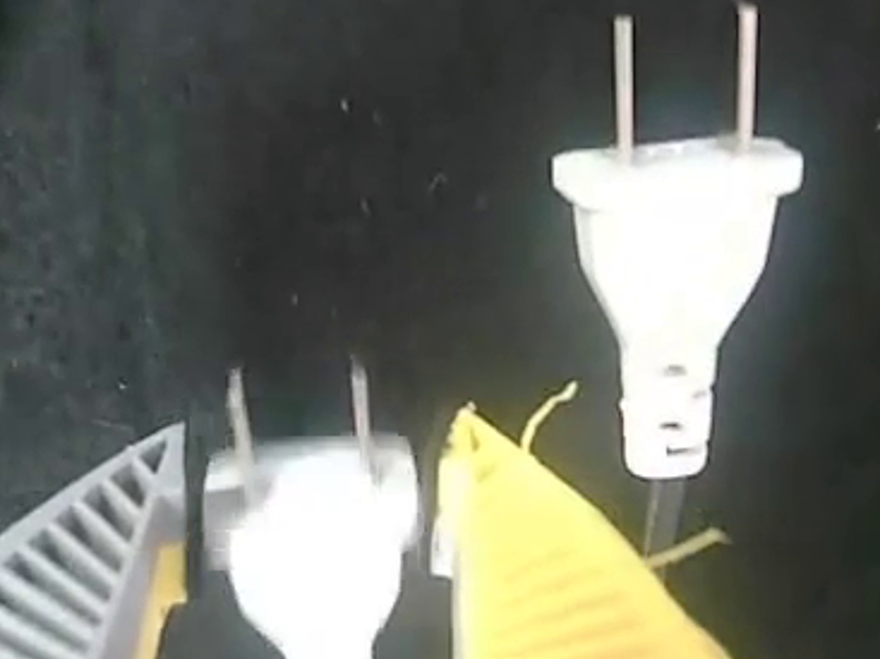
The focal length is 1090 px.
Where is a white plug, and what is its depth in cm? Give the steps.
Pixel: (672, 219)
Opposite edges: (582, 265), (772, 216)
Apparent size = √((772 - 582)² + (265 - 216)²) = 196 px
Physical size ≈ 1.9 cm
Distance from the camera = focal length × physical size / apparent size = 1090 × 1.9 / 196 = 10.6 cm
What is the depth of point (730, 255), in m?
0.113
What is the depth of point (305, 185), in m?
0.118
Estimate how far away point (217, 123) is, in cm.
11.7
